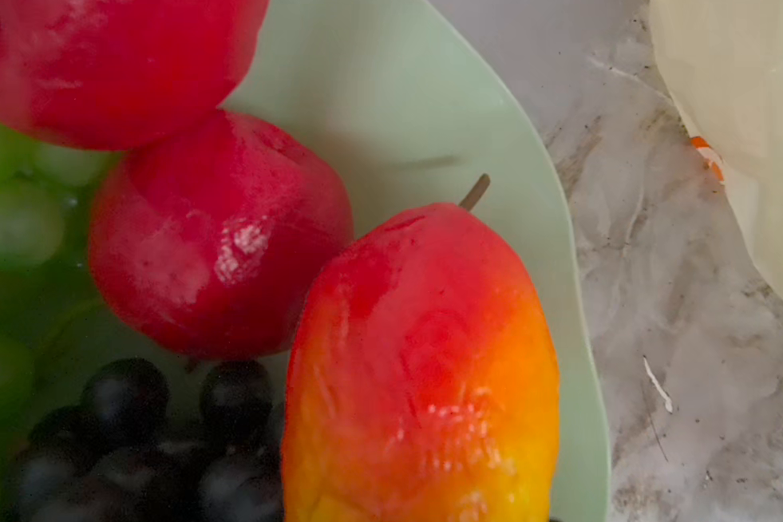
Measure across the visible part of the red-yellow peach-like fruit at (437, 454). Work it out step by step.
True span ≈ 4.3 cm
Edges: (282, 454), (558, 454)
Span in the image = 558 − 282 = 276 px
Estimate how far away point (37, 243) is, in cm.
11.4
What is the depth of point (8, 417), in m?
0.12
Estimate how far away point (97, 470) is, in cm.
10.7
